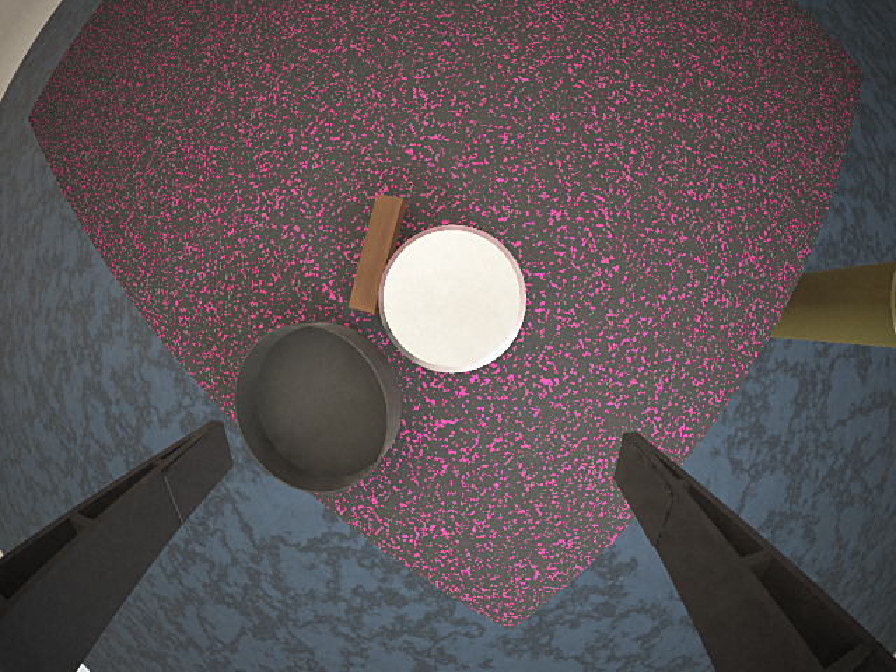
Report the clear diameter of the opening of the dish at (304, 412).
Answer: Approx. 11 cm
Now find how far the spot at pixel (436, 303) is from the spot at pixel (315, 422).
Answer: Approx. 12 cm
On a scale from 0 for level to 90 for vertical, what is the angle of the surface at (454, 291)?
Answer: Approx. 0 degrees
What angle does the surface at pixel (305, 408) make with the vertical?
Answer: Approx. 90 degrees
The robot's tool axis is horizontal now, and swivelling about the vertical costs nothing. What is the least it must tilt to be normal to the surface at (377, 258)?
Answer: Approx. 90 degrees
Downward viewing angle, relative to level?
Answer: Approx. 84 degrees
